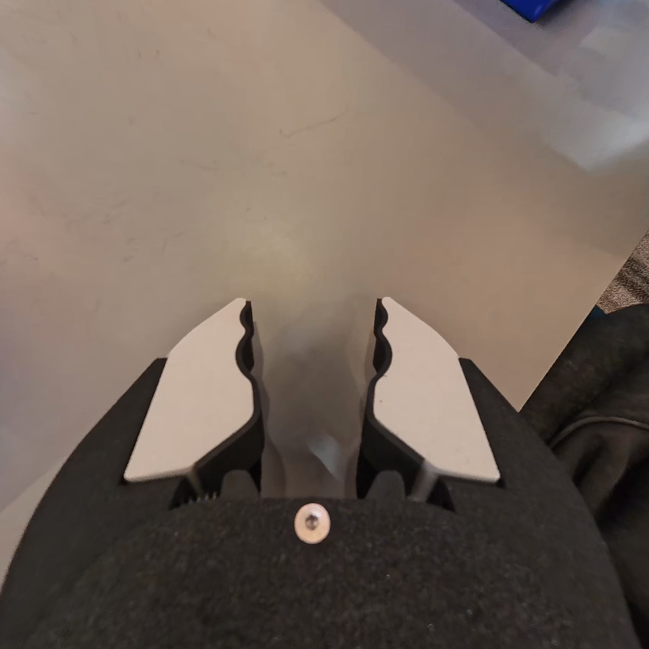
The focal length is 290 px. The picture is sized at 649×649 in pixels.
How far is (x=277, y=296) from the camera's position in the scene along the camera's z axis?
0.159 m

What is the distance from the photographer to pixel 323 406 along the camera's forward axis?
0.149m

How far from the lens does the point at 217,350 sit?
9.2 cm

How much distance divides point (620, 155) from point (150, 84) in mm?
326

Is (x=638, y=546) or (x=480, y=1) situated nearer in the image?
(x=638, y=546)

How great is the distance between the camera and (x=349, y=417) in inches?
5.89

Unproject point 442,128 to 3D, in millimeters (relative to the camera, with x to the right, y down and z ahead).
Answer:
(81, -135, 200)

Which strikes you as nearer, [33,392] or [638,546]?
[33,392]

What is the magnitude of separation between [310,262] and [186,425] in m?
0.118

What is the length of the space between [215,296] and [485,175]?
19.0cm

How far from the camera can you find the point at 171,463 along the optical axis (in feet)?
0.201

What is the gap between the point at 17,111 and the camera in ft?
0.542

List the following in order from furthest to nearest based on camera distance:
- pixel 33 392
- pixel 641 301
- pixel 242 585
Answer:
pixel 641 301, pixel 33 392, pixel 242 585

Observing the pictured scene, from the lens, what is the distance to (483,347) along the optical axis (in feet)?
0.547

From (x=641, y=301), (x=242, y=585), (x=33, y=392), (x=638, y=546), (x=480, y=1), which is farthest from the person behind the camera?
(x=641, y=301)

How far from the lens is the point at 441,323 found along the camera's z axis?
0.549 feet

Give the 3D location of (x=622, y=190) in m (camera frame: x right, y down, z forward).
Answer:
(0.205, -0.093, 0.205)

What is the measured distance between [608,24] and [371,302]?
0.325m

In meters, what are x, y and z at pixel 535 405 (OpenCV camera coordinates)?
(0.172, 0.066, 0.243)

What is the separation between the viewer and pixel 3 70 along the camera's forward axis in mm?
170

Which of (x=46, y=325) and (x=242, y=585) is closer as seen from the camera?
(x=242, y=585)

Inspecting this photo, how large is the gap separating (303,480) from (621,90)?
0.360 meters

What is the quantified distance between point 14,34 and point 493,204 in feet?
1.064
